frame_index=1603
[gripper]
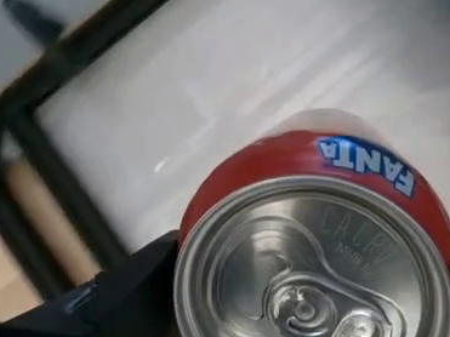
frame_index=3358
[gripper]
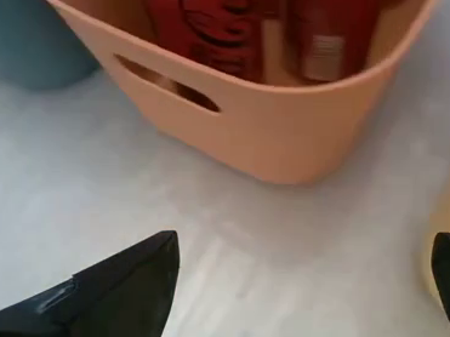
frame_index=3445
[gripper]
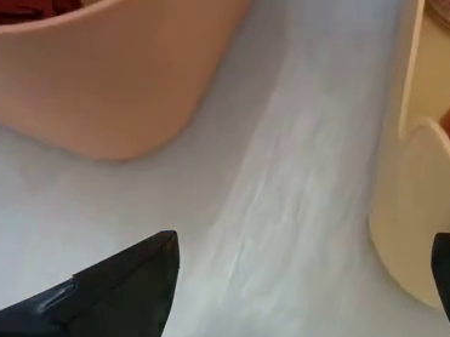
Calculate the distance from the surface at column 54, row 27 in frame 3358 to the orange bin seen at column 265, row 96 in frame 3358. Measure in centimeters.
18.4 cm
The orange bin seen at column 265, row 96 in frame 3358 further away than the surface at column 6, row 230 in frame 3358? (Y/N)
N
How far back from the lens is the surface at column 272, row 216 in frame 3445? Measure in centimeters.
21.1 cm
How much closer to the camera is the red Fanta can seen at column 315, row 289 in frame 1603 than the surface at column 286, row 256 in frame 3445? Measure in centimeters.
12.7 cm
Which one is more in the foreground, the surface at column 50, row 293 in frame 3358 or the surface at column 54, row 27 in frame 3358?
The surface at column 50, row 293 in frame 3358
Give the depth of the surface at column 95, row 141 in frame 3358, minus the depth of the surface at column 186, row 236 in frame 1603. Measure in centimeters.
21.0 cm
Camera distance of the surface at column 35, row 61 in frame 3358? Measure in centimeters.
28.2 cm
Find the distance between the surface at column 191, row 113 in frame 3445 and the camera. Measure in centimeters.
23.0 cm
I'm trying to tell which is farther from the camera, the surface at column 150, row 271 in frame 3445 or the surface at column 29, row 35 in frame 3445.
The surface at column 29, row 35 in frame 3445
